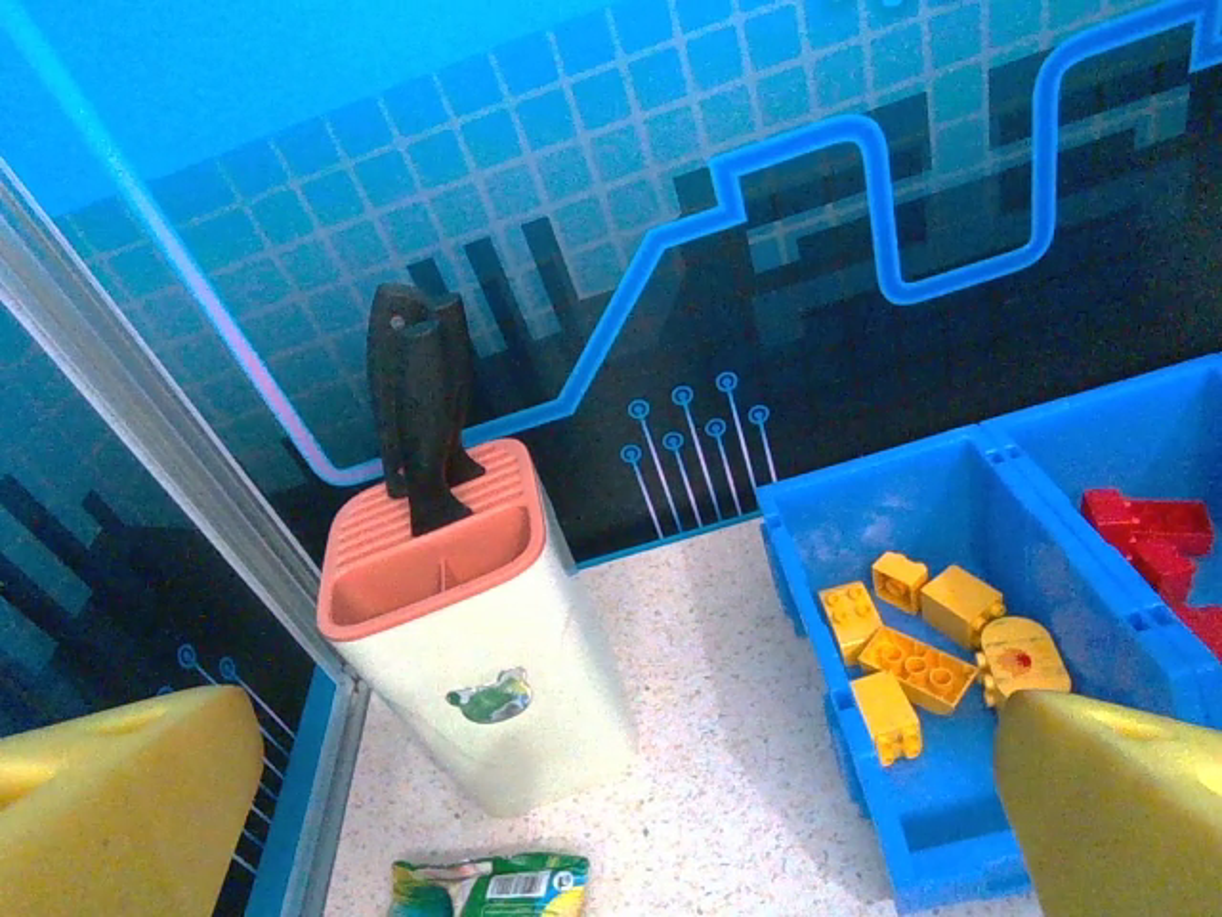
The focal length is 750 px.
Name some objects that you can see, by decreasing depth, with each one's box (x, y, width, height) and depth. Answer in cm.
1. yellow toy brick: [819, 581, 63, 84]; 51.0 cm
2. yellow toy brick: [871, 552, 57, 63]; 50.7 cm
3. blue plastic bin: [981, 355, 241, 373]; 47.9 cm
4. yellow toy brick: [920, 565, 86, 85]; 47.8 cm
5. red toy brick: [1132, 541, 63, 65]; 45.1 cm
6. yellow toy brick: [859, 627, 119, 87]; 44.9 cm
7. red toy brick: [1083, 489, 131, 69]; 44.8 cm
8. yellow toy brick: [976, 615, 95, 92]; 43.5 cm
9. yellow toy brick: [852, 672, 70, 94]; 42.8 cm
10. red toy brick: [1174, 606, 48, 53]; 41.4 cm
11. blue plastic bin: [760, 428, 441, 485]; 40.9 cm
12. white plastic container: [319, 439, 315, 377]; 39.2 cm

